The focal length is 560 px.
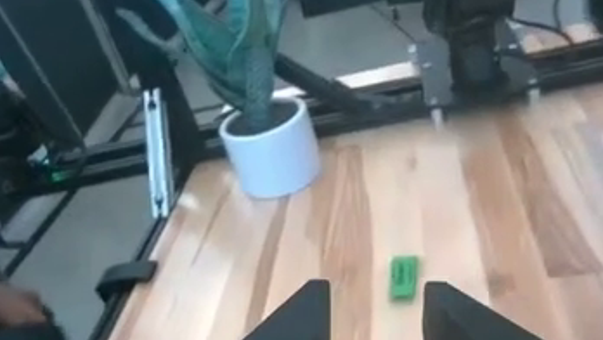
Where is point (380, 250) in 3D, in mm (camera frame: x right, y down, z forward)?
(68, 69, 478)

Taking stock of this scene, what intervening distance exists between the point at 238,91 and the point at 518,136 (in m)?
0.29

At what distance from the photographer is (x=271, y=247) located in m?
0.53

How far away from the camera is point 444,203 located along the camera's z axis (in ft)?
1.67

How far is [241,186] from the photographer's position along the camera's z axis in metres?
0.65

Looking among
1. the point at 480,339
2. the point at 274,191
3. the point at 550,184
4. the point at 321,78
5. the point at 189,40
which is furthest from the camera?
the point at 321,78

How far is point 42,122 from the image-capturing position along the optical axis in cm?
79.4

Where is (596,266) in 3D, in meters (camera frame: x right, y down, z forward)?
(0.213, 0.069, 0.393)

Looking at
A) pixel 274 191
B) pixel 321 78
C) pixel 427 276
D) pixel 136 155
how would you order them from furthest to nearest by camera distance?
pixel 136 155, pixel 321 78, pixel 274 191, pixel 427 276

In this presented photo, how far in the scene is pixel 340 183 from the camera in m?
0.59

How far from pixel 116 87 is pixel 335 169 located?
3312 millimetres

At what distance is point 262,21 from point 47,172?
424 millimetres

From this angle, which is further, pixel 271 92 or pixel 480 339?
pixel 271 92

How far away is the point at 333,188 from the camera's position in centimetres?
58.5

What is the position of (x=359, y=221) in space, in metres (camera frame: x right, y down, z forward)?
(0.055, 0.048, 0.524)

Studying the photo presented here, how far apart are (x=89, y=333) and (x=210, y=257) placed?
12.7cm

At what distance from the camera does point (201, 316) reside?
473 mm

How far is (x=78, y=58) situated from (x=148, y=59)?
3012 millimetres

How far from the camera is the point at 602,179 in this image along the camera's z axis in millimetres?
471

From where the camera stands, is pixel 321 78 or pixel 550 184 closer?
pixel 550 184

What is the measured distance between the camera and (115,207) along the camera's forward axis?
702 millimetres

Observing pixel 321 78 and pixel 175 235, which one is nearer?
pixel 175 235

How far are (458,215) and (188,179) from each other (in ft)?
1.14
